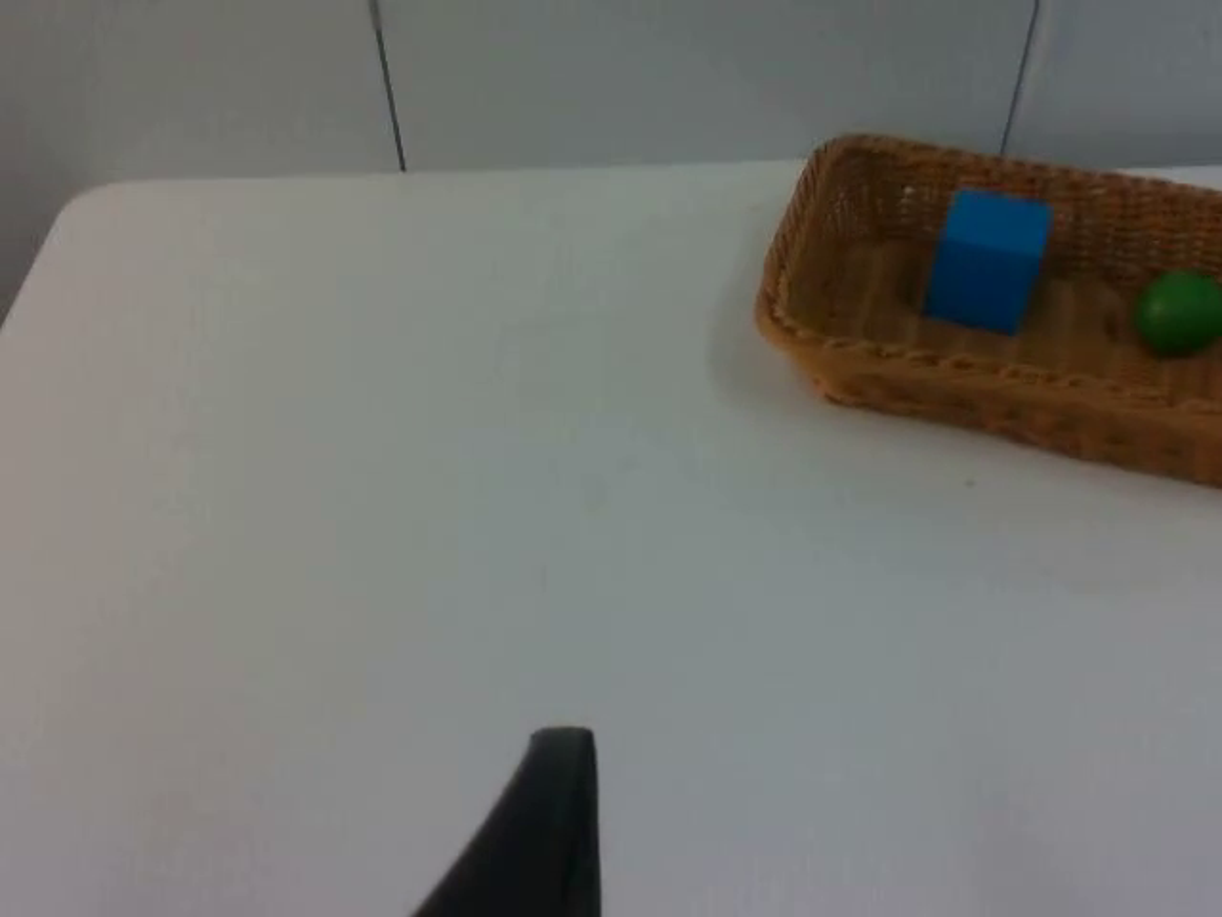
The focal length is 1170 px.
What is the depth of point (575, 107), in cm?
75.1
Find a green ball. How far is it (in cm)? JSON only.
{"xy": [1177, 316], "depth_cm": 58.6}
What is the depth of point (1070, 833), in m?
0.439
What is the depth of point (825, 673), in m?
0.490
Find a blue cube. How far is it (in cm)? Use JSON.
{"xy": [995, 234], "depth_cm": 59.4}
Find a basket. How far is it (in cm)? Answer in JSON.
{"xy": [1072, 386], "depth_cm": 52.6}
